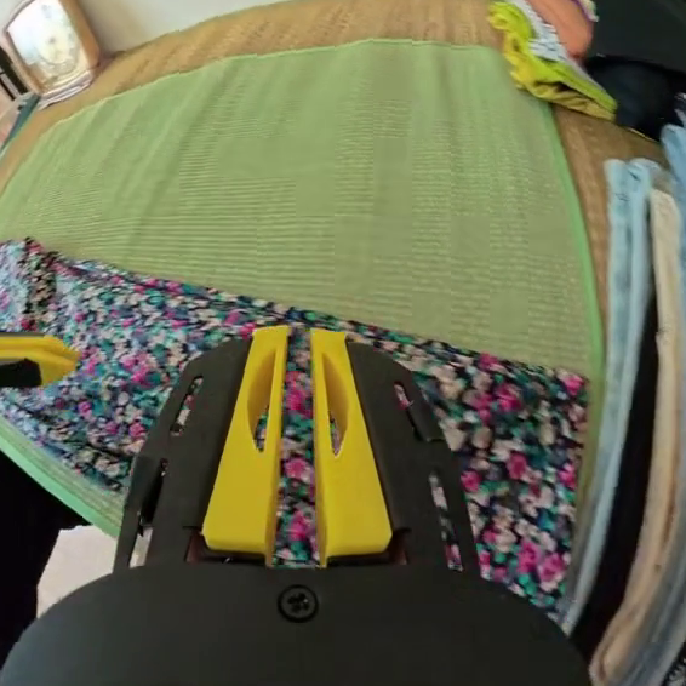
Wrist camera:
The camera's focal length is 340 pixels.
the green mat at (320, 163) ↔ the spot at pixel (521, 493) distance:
37.7 cm.
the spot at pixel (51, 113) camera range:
65.6 cm.
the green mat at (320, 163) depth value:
35.8 cm.
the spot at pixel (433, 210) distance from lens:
31.6 cm.
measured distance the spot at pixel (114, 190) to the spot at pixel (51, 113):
76.6 cm.
